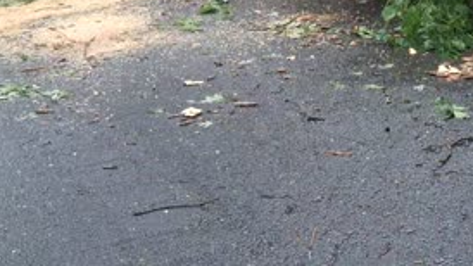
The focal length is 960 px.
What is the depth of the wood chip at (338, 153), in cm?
382.9
